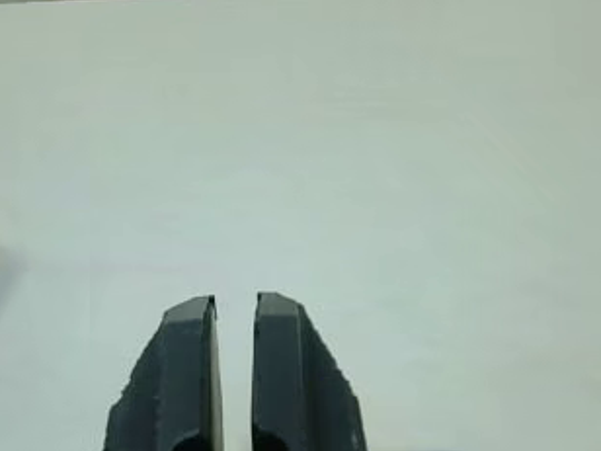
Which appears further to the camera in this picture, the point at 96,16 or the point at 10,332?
the point at 96,16

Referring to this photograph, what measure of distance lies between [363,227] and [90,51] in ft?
1.04

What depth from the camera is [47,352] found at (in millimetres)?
145

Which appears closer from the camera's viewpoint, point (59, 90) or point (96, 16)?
point (59, 90)

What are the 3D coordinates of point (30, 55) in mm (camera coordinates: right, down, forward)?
(-199, -124, 436)

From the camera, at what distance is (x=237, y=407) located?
0.429ft

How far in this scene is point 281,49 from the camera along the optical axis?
1.419 feet

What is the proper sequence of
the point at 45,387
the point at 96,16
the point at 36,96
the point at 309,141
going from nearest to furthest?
the point at 45,387 < the point at 309,141 < the point at 36,96 < the point at 96,16

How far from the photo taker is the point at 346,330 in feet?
0.52

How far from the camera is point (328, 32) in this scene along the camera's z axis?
1.553ft

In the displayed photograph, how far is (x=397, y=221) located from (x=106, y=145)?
14.7cm

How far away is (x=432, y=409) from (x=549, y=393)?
0.092 ft

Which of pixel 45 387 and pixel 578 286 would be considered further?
pixel 578 286

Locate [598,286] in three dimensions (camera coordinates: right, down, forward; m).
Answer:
(0.086, 0.018, 0.178)

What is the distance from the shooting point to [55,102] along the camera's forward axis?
1.106 ft

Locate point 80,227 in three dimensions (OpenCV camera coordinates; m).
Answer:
(-0.080, 0.000, 0.207)

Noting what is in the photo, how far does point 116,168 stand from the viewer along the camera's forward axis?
25.3cm

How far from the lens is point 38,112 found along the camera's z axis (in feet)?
1.06

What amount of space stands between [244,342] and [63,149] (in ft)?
0.55

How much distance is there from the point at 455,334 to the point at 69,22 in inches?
19.81

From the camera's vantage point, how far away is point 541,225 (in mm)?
211

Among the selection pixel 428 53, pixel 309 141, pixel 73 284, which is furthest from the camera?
pixel 428 53

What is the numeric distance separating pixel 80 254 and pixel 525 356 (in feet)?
0.45
